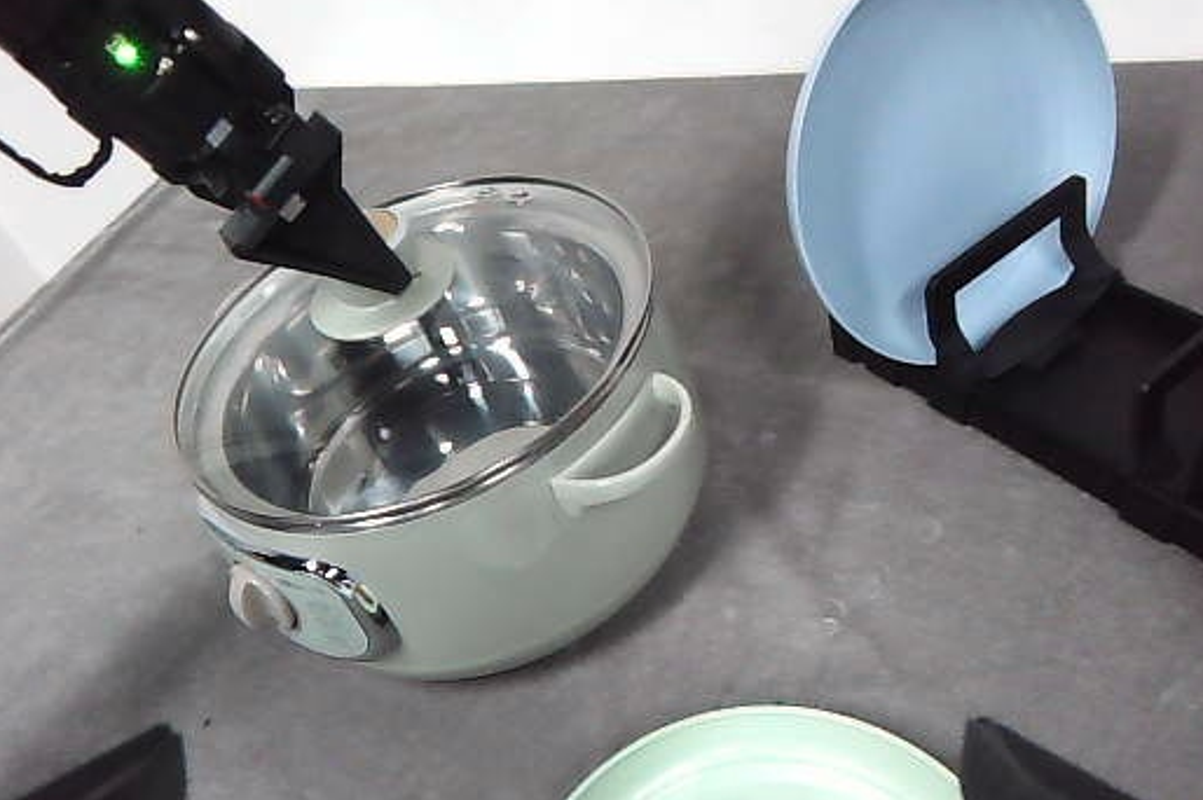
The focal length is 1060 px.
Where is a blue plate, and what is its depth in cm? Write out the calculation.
Pixel: (960, 90)
Endpoints: (803, 258), (1090, 14)
Size in pixels = sqrt((1090 - 803)**2 + (258 - 14)**2) = 377 px
Actual size ~ 18.9 cm
Depth = focal length * actual size / size in pixels = 1060 * 18.9 / 377 = 53.1 cm
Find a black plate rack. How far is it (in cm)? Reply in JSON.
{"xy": [1157, 405], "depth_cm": 45.0}
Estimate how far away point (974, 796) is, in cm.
10.8
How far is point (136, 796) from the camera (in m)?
0.098
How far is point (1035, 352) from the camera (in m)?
0.547
